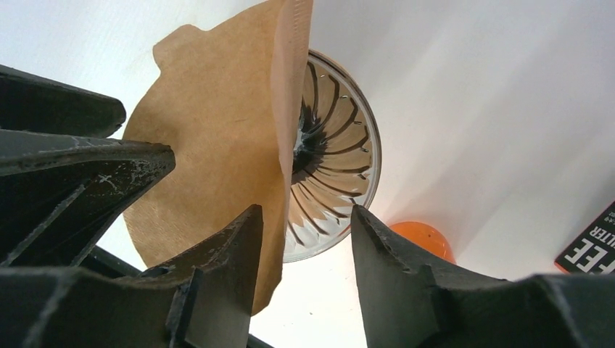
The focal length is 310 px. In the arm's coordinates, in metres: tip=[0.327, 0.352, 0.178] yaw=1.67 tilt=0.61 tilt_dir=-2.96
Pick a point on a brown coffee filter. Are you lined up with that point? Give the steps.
Brown coffee filter: pixel (216, 109)
Spot straight below the gripper: (310, 186)
Gap right in the image ≈ -0.037 m
Gap up in the image ≈ 0.047 m
Image right, in the arm's axes = (cos(yaw), sin(yaw)) = (cos(1.67), sin(1.67)) = (-0.099, 0.995)
Image up, in the arm's axes = (-sin(yaw), cos(yaw)) = (-0.995, -0.099)
Move = gap right × image right + gap up × image up = -0.037 × (-0.099, 0.995) + 0.047 × (-0.995, -0.099) = (-0.043, -0.041) m
Target = tip + move = (0.327, 0.352) + (-0.043, -0.041) = (0.284, 0.311) m
Distance to move = √((-0.043)² + (-0.041)²) = 0.059 m
Lined up (within 0.02 m)? 0.059 ≥ 0.02, so no
